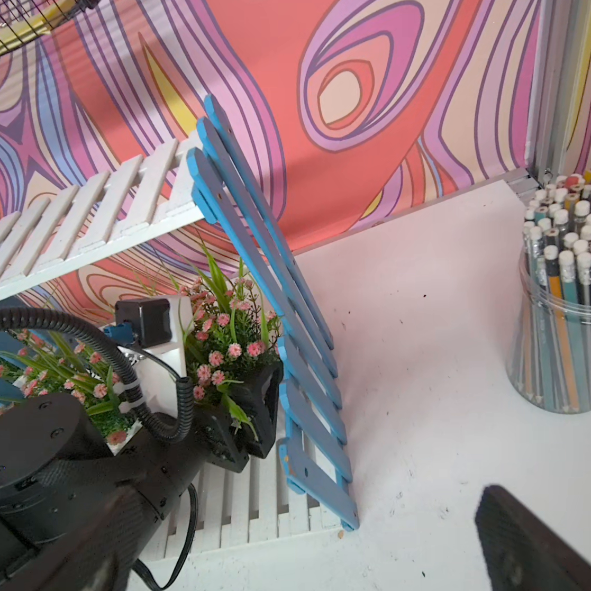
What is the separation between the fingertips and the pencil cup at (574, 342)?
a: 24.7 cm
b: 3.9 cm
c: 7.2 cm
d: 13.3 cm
a: 24.7 cm
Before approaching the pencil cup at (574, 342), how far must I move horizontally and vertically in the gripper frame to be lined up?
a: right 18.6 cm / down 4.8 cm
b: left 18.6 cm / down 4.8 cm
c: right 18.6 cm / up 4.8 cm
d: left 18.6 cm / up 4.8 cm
a: right 18.6 cm / down 4.8 cm
